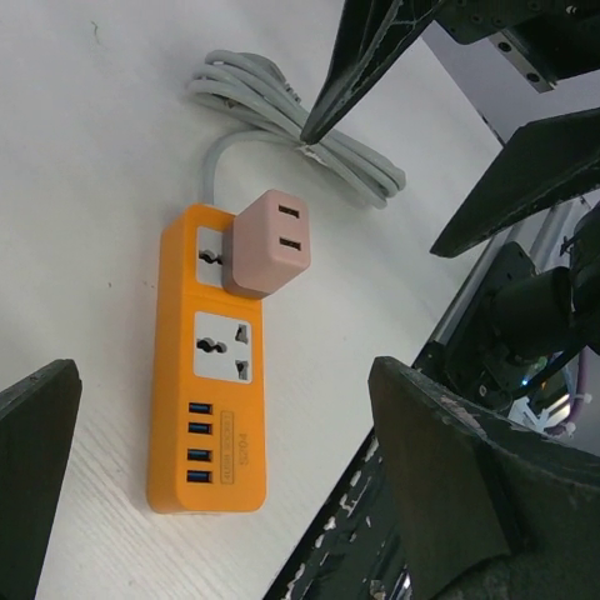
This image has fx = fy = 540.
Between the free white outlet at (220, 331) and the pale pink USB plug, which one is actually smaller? The free white outlet.
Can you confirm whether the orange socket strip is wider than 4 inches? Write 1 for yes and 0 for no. 0
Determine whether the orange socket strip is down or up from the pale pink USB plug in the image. Down.
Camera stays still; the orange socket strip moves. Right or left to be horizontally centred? Right.
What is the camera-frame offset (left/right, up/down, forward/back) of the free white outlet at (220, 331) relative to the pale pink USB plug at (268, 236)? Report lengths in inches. Left by 0.9 inches; down by 1.8 inches; forward by 0.9 inches.
